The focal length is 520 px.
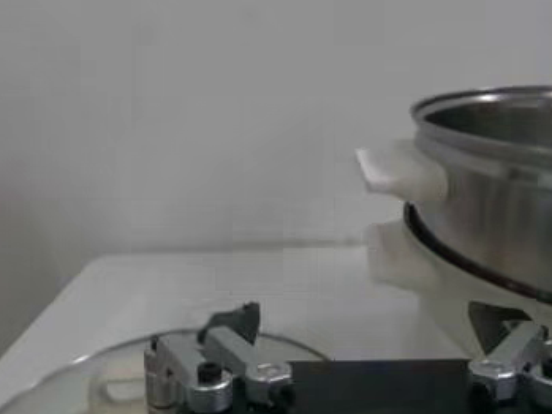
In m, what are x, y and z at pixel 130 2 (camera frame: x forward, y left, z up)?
(0.602, 0.163, 0.232)

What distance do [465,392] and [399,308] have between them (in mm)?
375

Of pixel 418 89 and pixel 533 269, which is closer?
pixel 533 269

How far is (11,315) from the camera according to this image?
0.747 meters

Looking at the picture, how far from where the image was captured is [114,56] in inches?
24.53

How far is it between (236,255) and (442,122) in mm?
355

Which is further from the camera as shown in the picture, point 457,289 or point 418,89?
point 418,89

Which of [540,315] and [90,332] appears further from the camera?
[90,332]

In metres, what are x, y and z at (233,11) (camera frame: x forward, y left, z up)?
(0.597, 0.047, 0.224)

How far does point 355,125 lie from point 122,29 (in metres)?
0.292

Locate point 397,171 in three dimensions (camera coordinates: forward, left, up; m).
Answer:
(0.288, -0.069, 0.020)

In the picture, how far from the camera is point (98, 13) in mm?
609

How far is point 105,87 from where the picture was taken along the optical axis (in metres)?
0.637

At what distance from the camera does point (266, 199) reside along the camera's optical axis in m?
0.670

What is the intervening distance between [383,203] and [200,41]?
29.8 centimetres

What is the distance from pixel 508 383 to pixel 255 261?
0.507 m

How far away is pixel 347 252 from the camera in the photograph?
0.655 metres

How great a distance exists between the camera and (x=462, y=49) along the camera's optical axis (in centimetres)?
59.0

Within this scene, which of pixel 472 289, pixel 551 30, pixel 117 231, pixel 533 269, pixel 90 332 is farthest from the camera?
pixel 117 231

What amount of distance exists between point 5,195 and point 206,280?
0.945 feet

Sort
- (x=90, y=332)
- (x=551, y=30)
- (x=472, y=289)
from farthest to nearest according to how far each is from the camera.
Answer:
(x=551, y=30)
(x=90, y=332)
(x=472, y=289)

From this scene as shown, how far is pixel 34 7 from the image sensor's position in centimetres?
61.1

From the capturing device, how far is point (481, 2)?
571mm
